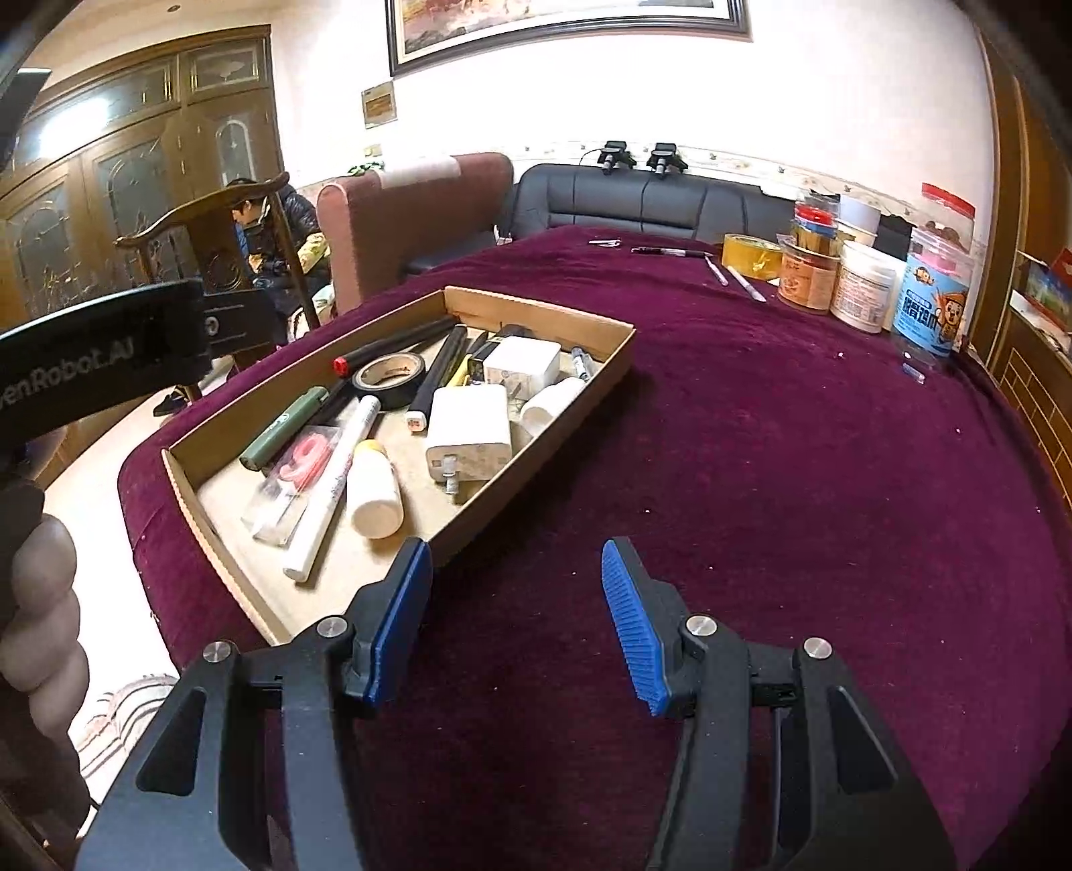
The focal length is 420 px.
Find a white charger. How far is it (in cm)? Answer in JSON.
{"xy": [467, 439], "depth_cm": 21.5}
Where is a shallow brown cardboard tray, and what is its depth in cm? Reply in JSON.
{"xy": [214, 488], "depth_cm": 23.4}
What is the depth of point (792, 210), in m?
1.043
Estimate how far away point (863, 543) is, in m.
0.168
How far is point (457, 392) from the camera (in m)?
0.249
